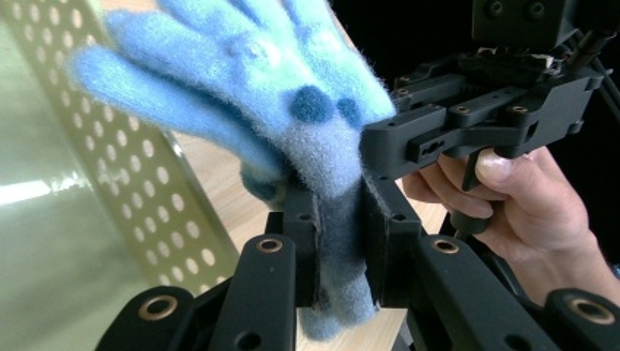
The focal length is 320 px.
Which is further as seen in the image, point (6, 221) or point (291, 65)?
point (6, 221)

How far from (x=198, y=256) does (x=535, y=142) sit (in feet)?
0.556

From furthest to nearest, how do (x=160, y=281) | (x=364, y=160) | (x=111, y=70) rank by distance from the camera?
(x=160, y=281), (x=364, y=160), (x=111, y=70)

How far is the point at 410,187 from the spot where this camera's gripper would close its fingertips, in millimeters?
123

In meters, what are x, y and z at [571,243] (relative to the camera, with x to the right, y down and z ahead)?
(0.165, 0.043, 0.199)

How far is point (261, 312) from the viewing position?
0.046 meters

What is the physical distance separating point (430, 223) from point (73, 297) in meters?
0.468

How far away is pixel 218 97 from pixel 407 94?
99 millimetres

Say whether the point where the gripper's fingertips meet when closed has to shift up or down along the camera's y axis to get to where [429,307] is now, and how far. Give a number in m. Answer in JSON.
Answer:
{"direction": "down", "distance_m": 0.017}

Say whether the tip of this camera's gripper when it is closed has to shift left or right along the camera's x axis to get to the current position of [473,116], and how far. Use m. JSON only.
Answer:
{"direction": "right", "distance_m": 0.057}

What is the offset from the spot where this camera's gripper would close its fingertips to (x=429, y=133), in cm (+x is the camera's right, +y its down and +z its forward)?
(3.8, -2.4, 1.4)

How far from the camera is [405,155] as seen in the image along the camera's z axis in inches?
4.95

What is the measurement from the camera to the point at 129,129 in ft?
0.523

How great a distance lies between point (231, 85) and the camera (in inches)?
3.06

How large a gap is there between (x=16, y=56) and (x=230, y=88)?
0.204 metres

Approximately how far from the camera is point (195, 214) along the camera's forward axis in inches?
5.96

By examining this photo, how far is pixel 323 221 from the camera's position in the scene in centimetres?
8.4

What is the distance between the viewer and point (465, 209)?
0.205 metres

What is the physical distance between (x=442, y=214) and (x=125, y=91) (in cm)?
56.1

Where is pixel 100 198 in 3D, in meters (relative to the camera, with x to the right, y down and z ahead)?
(-0.127, 0.014, 0.191)

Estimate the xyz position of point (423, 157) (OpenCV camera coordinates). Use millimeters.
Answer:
(45, -7, 126)

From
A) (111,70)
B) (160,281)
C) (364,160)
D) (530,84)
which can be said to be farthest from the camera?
(160,281)

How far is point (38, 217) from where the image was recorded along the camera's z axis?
0.169m

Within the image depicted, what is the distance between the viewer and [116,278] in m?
0.181

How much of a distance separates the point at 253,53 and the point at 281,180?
35 mm

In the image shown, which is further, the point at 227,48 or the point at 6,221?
the point at 6,221

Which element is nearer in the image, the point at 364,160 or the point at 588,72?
the point at 364,160
